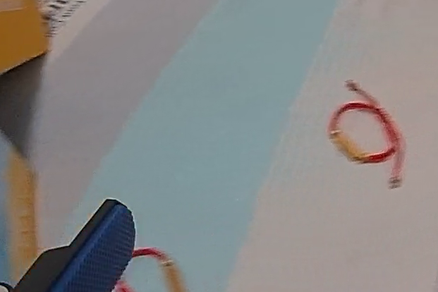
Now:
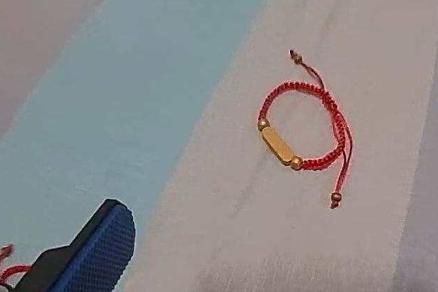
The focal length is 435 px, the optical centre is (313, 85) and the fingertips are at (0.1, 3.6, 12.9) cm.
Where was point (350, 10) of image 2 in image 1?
[388, 49]
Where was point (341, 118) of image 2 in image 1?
[393, 126]
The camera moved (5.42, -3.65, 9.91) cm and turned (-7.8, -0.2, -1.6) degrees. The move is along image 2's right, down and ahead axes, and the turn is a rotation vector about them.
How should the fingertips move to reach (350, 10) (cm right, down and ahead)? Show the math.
Same point in image 1: (388, 49)
Lens distortion: small
Without the rotation = (388, 49) rotated by (7.8, 0.2, 1.6) degrees = (393, -10)
Parallax in x = 393 - 350 = 43 px
Pixels from centre = 393 - 313 = 80 px
Depth = (focal length * move right - pixels from centre * move ahead) / parallax = (435 * 5.42 - 80 * 9.91) / 43 = (2357.7 - 792.8) / 43 = 1564.9 / 43 = 36.4 cm
Right of the camera = (x - centre x) * depth / focal length = (350 - 313) * 36.4 / 435 = 3.1 cm
Down from the camera = (y - centre y) * depth / focal length = (10 - 85) * 36.4 / 435 = -6.3 cm
From the fingertips = (right, down, depth) - fingertips = (3.1, -6.3, 36.4) - (0.1, 3.6, 12.9) = (3.0, -9.9, 23.5) cm
Between the fingers? no
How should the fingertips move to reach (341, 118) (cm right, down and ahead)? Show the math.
Same point in image 1: (393, 126)
Lens distortion: small
Without the rotation = (393, 126) rotated by (7.8, 0.2, 1.6) degrees = (394, 69)
Parallax in x = 394 - 341 = 53 px
Pixels from centre = 394 - 313 = 81 px
Depth = (focal length * move right - pixels from centre * move ahead) / parallax = (435 * 5.42 - 81 * 9.91) / 53 = (2357.7 - 802.71) / 53 = 1554.99 / 53 = 29.3 cm
Right of the camera = (x - centre x) * depth / focal length = (341 - 313) * 29.3 / 435 = 1.9 cm
Down from the camera = (y - centre y) * depth / focal length = (118 - 85) * 29.3 / 435 = 2.2 cm
From the fingertips = (right, down, depth) - fingertips = (1.9, 2.2, 29.3) - (0.1, 3.6, 12.9) = (1.8, -1.4, 16.4) cm
Between the fingers? no
